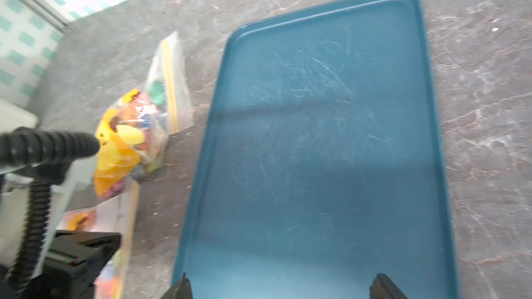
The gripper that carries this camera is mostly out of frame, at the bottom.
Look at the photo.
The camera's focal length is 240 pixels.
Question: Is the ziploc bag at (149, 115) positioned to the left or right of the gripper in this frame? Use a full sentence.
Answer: The side of the gripper that the ziploc bag at (149, 115) is on is the left.

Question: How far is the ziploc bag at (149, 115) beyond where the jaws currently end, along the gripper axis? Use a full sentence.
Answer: The forward offset of the ziploc bag at (149, 115) from the gripper's fingertips along the gripper's pointing direction is 0.251 m.

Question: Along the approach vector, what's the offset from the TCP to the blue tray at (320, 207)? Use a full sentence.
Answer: In the gripper's forward direction, the gap from the tips to the blue tray measures 0.140 m.

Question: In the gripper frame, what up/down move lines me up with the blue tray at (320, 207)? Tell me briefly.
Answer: You'd move 0.063 m down.

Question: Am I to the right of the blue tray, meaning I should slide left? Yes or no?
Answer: No

